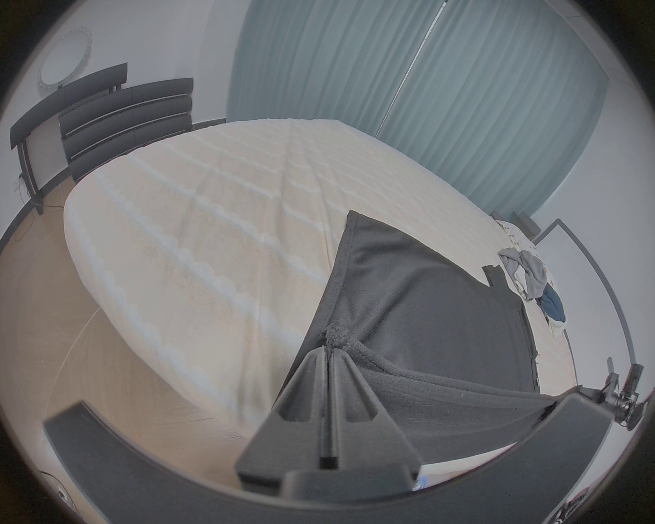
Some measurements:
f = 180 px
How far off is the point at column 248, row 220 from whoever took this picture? 21.3 cm, roughly.
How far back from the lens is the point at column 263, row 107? About 135.7 cm from the camera.
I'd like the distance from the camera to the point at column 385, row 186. 44.8 cm.
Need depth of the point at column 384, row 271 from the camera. It's 22.9 cm away.
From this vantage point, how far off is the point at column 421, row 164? It's about 126.2 cm away.
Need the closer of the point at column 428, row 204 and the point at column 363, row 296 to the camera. I'd say the point at column 363, row 296.
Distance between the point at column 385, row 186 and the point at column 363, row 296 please approx 37.4 cm
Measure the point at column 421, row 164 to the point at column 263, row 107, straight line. Around 160.9 cm, point to point.
